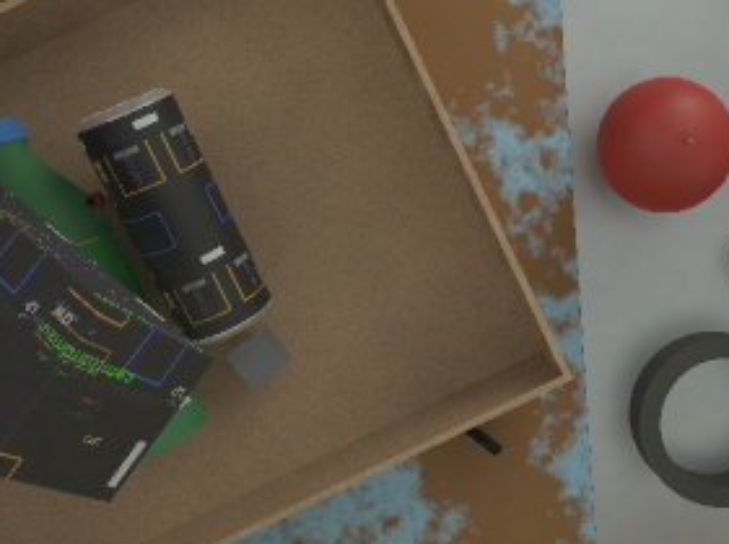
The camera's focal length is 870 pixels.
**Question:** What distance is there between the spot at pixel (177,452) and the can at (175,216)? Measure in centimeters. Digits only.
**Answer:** 16.1

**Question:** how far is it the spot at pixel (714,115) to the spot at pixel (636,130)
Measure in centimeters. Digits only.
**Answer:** 4.2

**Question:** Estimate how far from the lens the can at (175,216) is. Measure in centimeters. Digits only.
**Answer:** 45.7

